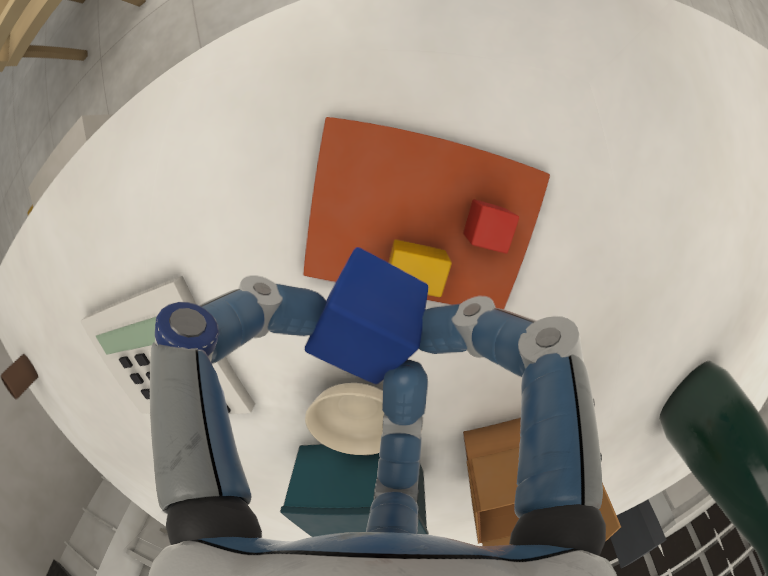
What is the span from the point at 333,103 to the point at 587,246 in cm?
31.0

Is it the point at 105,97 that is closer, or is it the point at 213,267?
the point at 213,267

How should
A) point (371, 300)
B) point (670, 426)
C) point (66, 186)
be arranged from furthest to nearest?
point (670, 426), point (66, 186), point (371, 300)

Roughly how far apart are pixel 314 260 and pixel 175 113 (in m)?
0.236

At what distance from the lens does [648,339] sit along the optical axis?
0.347 m

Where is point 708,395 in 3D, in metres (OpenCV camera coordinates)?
(0.628, 0.208, 0.315)

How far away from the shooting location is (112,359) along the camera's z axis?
0.374 metres

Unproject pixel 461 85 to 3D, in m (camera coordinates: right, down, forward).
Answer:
(0.072, -0.187, 0.231)

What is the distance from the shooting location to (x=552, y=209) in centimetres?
27.7

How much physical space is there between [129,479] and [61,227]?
1036 mm

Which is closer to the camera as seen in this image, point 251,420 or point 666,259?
point 666,259

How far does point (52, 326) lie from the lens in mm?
390

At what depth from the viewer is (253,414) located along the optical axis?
16.74 inches

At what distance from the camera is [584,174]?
0.258m

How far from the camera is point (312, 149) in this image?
0.860ft

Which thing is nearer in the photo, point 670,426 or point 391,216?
point 391,216

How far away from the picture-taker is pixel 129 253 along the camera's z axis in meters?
0.312

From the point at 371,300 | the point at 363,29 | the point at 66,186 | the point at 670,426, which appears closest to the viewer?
the point at 371,300

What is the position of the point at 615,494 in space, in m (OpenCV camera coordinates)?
(0.748, 0.667, 0.614)

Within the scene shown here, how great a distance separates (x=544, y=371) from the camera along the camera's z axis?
0.209 feet

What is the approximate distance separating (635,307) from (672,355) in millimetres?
197

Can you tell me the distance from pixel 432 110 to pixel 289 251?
0.201m

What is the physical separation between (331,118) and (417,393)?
0.238 m
